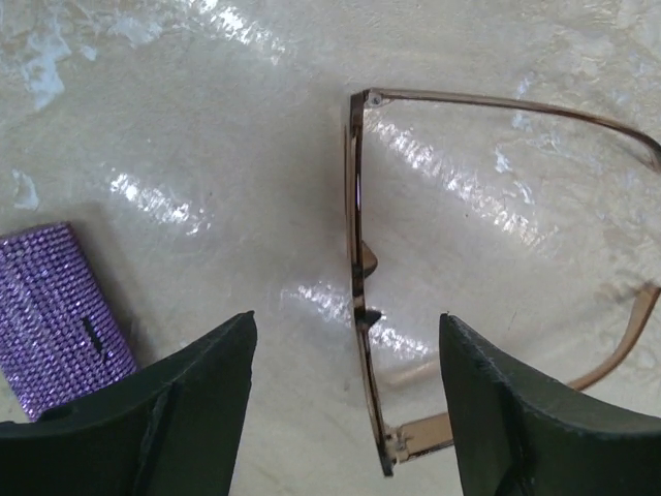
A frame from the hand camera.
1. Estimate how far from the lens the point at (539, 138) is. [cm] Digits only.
17.7
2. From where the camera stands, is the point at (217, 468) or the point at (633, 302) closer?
point at (217, 468)
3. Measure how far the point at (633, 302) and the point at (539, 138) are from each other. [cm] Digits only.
9.6
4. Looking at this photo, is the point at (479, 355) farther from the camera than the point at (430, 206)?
no
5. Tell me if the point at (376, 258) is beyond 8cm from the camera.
yes
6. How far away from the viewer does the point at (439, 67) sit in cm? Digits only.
16.8
